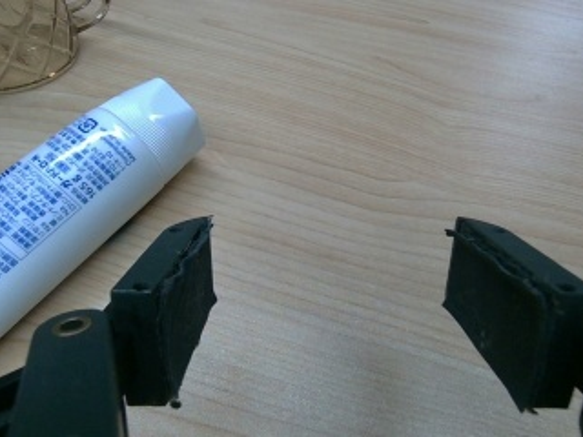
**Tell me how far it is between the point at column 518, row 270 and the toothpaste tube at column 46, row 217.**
About 0.133 m.

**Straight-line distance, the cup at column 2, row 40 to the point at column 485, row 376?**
About 0.255 m.

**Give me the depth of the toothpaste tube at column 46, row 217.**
About 0.128 m.

